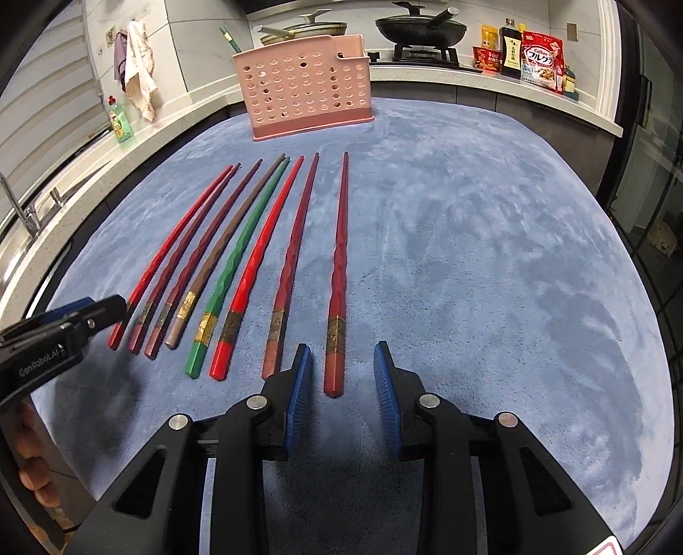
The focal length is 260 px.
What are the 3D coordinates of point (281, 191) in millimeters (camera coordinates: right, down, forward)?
(-54, -84, 218)

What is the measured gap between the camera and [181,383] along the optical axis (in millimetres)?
121

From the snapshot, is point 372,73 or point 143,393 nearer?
point 143,393

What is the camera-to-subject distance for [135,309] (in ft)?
0.519

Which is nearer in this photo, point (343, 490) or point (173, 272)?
point (343, 490)

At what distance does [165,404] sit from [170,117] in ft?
3.156

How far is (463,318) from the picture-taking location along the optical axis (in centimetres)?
13.1

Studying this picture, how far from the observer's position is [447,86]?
0.516 m

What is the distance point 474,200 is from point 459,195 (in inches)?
0.51

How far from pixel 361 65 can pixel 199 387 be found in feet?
1.313

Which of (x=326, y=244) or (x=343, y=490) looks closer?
(x=343, y=490)

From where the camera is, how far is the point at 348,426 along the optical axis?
10.5cm

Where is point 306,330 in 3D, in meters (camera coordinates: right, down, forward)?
(-0.019, 0.023, 0.137)

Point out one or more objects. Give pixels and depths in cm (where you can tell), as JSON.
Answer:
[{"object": "green stick", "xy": [228, 36]}, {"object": "stove", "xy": [427, 62]}, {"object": "pink perforated utensil holder", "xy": [305, 86], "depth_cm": 28.0}]

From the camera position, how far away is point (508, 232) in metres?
0.166

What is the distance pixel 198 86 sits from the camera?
23.87 inches

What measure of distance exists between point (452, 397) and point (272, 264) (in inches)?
5.19

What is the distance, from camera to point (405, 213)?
0.187m
